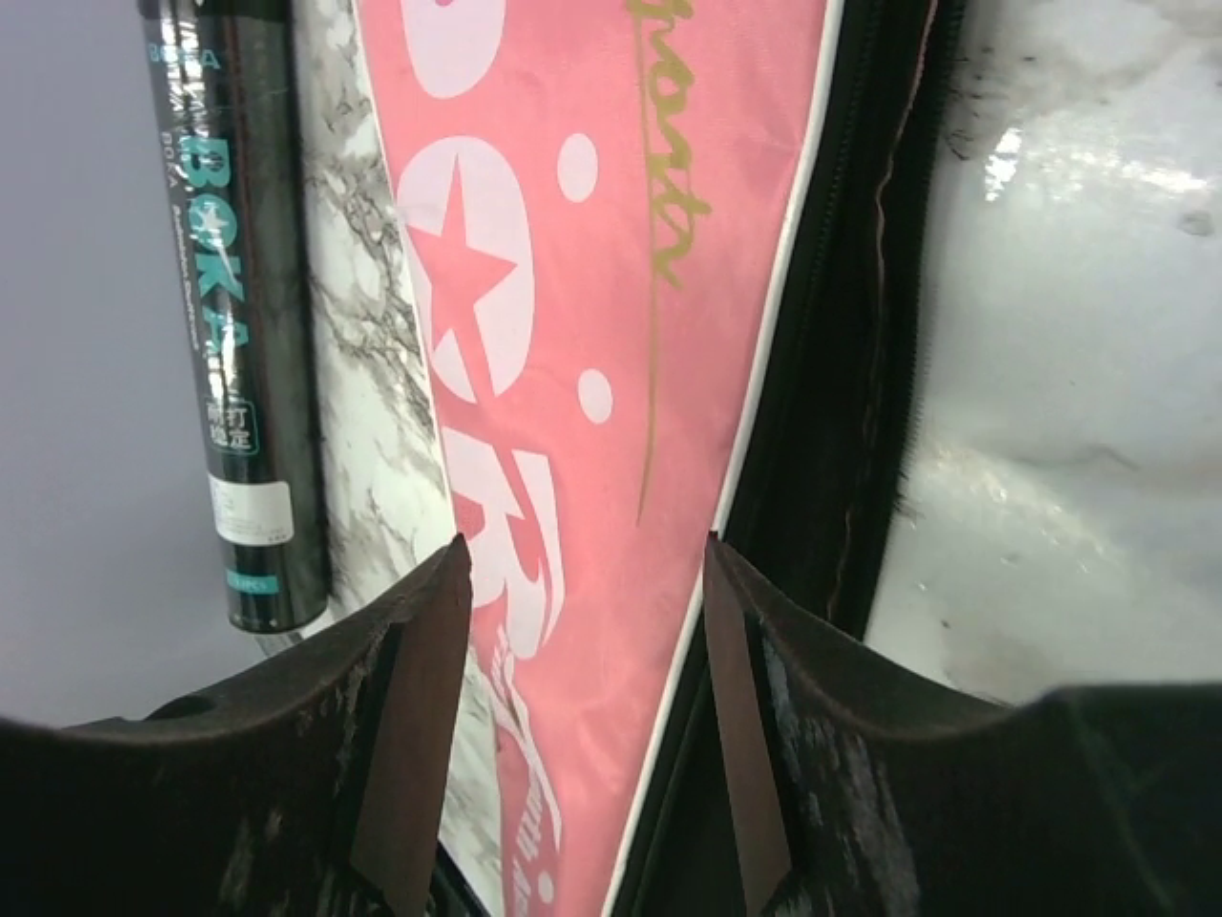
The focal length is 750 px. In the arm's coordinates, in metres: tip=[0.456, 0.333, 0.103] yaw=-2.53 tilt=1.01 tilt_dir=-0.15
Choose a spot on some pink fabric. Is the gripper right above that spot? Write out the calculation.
Pink fabric: at (592, 157)
Where the gripper would land: (744, 509)
Error right in the picture ≈ -0.055 m
Error up in the picture ≈ 0.085 m
Picture right, in the arm's axes = (cos(yaw), sin(yaw)) = (cos(-2.53), sin(-2.53)) = (-0.819, -0.574)
Picture up, in the arm's axes = (-sin(yaw), cos(yaw)) = (0.574, -0.819)
Move = error right × picture right + error up × picture up = -0.055 × (-0.819, -0.574) + 0.085 × (0.574, -0.819) = (0.094, -0.038) m
Goal = tip + move = (0.456, 0.333) + (0.094, -0.038) = (0.550, 0.295) m
Distance to move = √(0.094² + (-0.038)²) = 0.101 m
Lined up (within 0.02 m)? 0.101 ≥ 0.02, so no
